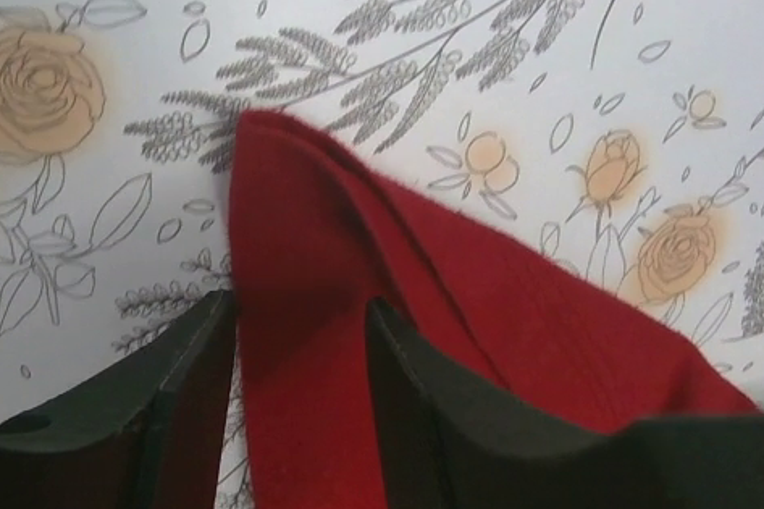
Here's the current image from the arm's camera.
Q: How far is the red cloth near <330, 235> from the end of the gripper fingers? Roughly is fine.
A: 2 centimeters
